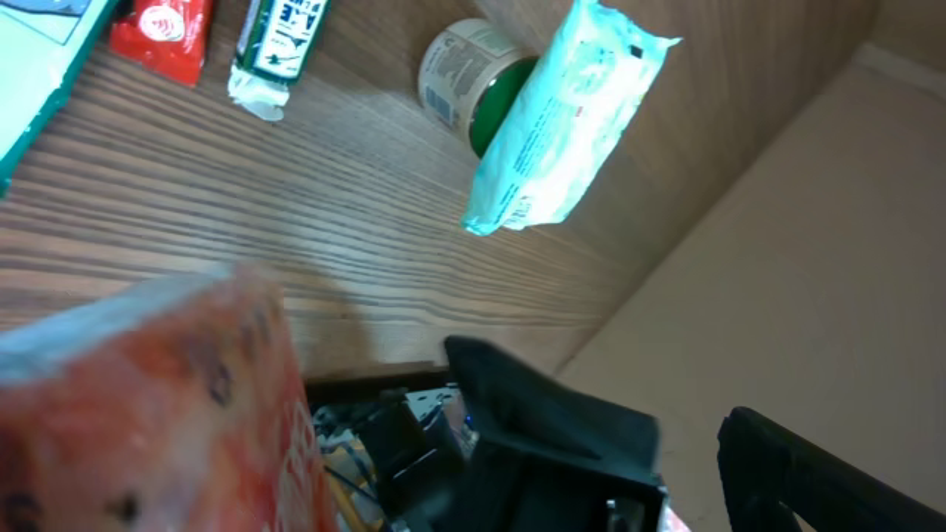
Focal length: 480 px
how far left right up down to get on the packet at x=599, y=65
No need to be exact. right 2 inches; up 2 inches
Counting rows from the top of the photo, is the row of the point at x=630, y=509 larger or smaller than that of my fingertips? larger
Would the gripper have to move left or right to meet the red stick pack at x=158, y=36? left
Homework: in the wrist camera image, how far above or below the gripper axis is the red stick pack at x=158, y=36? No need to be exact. up 3 inches
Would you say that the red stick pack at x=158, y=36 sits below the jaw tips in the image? no
